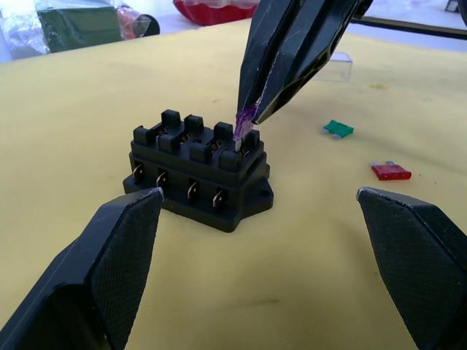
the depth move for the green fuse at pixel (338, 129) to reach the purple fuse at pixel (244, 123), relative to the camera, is closer
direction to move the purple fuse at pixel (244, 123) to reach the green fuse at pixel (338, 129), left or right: right
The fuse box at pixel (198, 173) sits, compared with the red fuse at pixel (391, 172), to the left in the photo.
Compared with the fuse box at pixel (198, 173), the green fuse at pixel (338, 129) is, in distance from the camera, farther.
